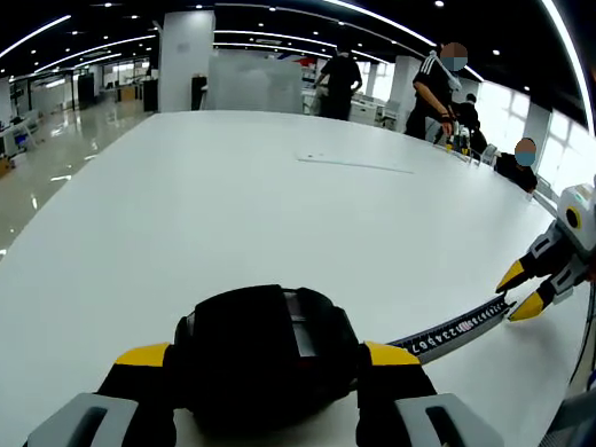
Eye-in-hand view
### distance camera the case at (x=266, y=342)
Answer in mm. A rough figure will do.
70

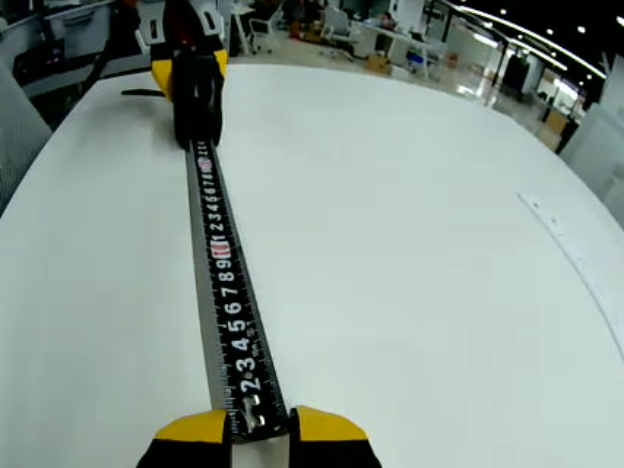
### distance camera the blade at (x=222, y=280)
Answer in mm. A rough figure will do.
161

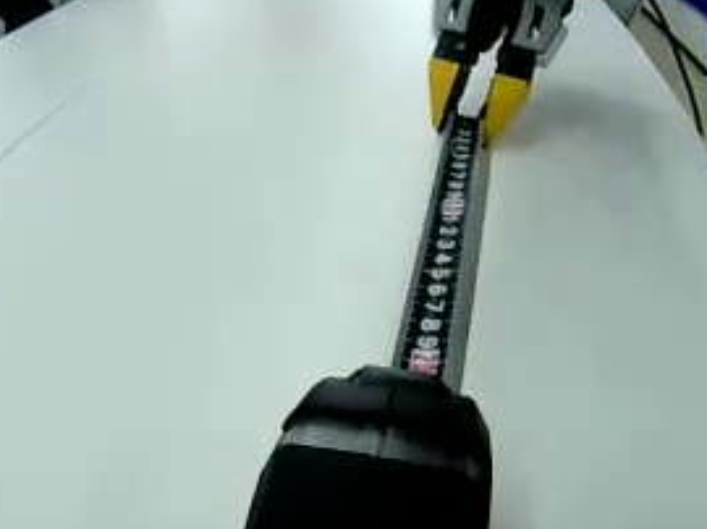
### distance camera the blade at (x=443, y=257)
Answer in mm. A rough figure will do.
251

